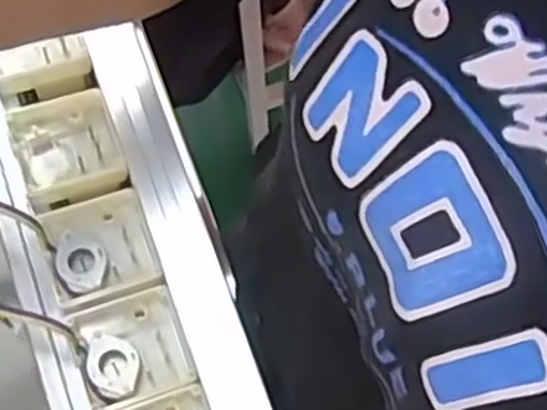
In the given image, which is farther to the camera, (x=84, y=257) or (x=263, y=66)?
(x=263, y=66)

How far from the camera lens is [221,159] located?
1.418 metres

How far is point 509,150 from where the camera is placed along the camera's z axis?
0.243 metres

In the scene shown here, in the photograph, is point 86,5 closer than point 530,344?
No

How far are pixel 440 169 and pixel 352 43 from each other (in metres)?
0.053

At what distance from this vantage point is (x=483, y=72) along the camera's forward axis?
244mm

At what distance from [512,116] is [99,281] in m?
0.242

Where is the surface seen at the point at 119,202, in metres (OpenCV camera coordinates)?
(-0.080, -0.002, 0.435)

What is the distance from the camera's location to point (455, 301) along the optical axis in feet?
0.839

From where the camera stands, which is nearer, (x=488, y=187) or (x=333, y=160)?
(x=488, y=187)

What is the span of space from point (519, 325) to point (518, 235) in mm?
26

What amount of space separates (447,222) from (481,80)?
44 mm

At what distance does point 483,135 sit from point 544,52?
3.0 cm

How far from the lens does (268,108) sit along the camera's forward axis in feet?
4.136

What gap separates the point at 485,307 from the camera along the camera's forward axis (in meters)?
0.249

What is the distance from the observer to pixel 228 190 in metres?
1.438

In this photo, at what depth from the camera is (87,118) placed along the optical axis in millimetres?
458

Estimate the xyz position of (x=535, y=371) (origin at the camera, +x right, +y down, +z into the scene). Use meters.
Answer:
(0.074, 0.047, 0.236)

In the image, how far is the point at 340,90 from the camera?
0.930ft

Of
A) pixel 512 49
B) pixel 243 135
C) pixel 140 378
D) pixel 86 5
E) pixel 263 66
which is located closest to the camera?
pixel 512 49

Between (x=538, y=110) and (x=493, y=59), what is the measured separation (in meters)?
0.020

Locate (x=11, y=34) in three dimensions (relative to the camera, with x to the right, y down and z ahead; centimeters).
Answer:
(-10.0, -6.5, 32.0)

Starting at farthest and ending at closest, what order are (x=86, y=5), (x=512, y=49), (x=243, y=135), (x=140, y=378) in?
(x=243, y=135) → (x=140, y=378) → (x=86, y=5) → (x=512, y=49)
